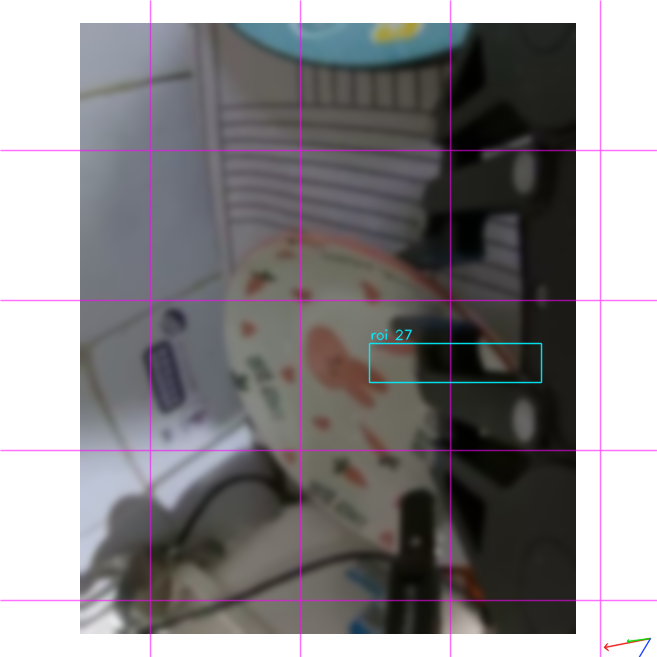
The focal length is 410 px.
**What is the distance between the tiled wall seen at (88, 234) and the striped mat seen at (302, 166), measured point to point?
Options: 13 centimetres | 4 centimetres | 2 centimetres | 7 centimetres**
13 centimetres

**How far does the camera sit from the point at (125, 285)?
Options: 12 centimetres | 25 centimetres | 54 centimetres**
25 centimetres

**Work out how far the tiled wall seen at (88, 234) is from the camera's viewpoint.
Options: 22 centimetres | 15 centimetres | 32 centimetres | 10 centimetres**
22 centimetres

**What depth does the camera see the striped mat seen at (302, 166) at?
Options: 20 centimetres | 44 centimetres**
20 centimetres

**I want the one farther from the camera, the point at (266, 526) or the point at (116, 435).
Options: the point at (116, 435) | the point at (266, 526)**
the point at (266, 526)

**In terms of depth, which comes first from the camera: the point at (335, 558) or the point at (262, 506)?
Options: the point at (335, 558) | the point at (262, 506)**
the point at (335, 558)

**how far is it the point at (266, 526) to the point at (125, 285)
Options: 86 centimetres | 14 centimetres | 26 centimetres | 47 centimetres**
26 centimetres

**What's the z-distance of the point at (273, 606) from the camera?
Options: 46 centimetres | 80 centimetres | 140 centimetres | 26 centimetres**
26 centimetres

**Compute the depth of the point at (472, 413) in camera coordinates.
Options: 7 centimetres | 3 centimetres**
7 centimetres

